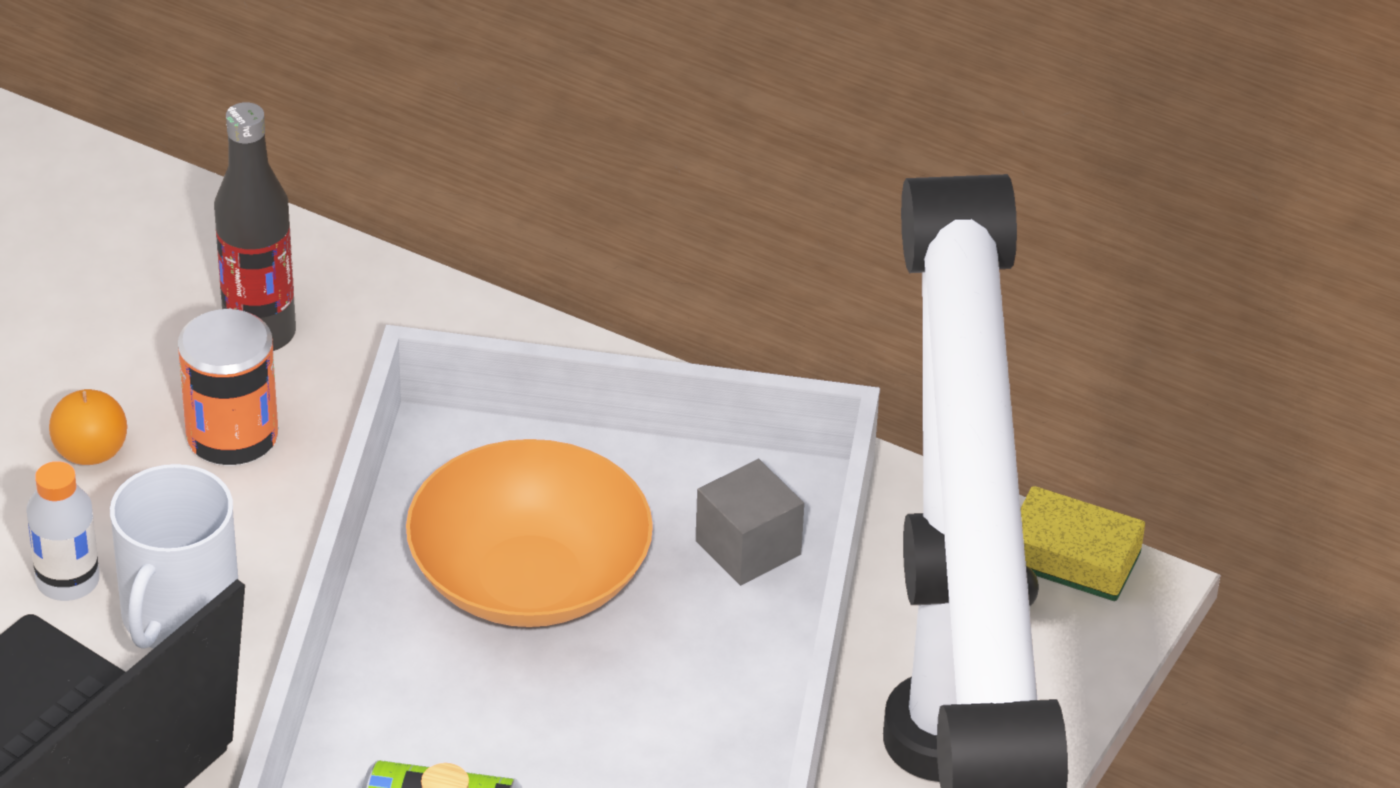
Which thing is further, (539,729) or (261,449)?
(261,449)

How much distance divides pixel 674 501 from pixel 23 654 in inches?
20.73

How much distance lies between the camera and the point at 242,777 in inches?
113.13

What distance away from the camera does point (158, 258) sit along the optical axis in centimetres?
338.3

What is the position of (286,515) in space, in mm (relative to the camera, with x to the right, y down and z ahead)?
(-327, 96, 3168)

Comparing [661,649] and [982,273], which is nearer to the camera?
[982,273]

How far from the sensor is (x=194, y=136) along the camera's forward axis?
461.8 centimetres

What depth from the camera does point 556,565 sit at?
3.13 m

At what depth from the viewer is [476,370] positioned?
322.2 cm

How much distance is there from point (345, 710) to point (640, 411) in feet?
1.23

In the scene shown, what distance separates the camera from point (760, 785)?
2.98 m

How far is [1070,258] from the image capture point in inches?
177.31

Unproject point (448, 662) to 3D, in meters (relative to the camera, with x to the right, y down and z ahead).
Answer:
(-0.192, 0.205, 3.056)

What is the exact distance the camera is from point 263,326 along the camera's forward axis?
3.16 meters

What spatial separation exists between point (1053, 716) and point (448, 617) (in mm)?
742

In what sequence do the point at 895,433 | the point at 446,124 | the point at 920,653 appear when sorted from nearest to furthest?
the point at 920,653, the point at 895,433, the point at 446,124

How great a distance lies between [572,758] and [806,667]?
0.20 metres
